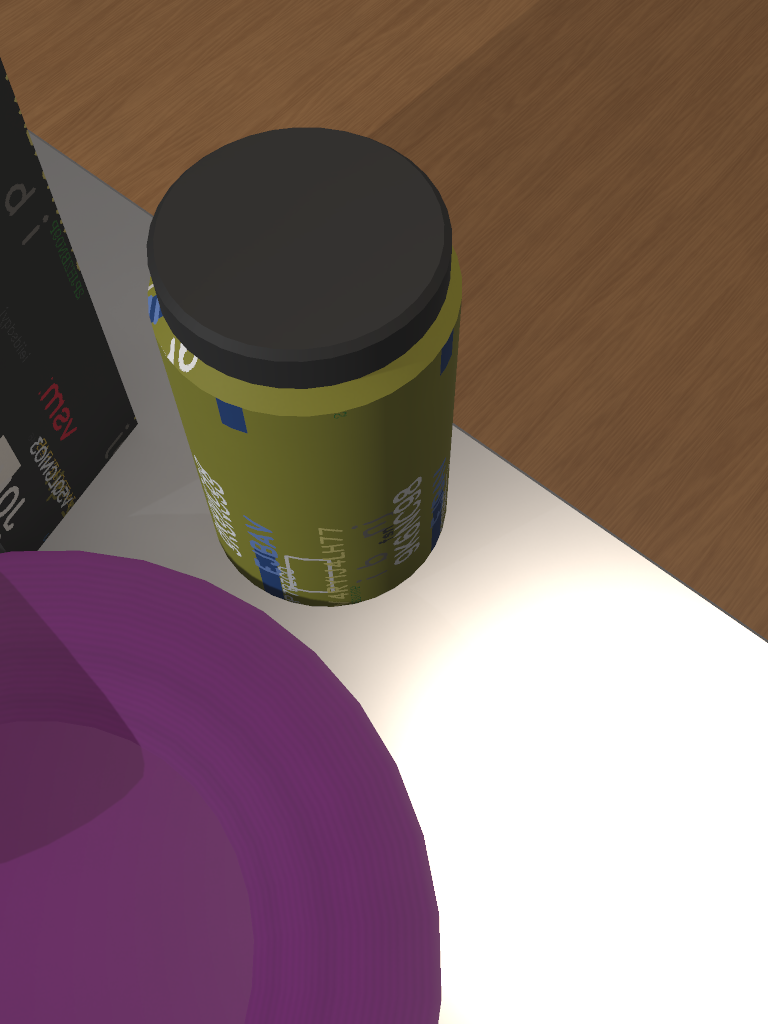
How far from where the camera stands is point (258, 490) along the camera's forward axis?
0.315m

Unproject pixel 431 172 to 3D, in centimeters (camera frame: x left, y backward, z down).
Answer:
(-6.0, -142.5, -42.7)

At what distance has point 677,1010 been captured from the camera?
12.75 inches

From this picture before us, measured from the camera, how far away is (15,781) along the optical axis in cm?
35.4

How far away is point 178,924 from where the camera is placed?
0.333m

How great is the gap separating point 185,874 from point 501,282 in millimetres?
1088

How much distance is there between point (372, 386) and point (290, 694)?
119 millimetres

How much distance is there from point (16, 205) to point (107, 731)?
0.163 m

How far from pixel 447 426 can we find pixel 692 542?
897 millimetres

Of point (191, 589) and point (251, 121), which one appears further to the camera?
point (251, 121)

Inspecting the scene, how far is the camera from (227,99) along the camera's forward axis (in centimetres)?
149.2

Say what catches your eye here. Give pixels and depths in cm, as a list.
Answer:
- jar (312,356): 26.2 cm

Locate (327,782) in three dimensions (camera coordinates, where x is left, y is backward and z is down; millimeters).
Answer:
(17, -342, 82)

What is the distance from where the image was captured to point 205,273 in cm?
27.3

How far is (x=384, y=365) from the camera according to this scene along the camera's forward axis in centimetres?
27.4

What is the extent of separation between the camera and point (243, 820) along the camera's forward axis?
34.5 cm

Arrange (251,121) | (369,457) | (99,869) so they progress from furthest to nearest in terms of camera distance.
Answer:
(251,121)
(99,869)
(369,457)

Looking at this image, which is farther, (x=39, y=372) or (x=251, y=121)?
(x=251, y=121)
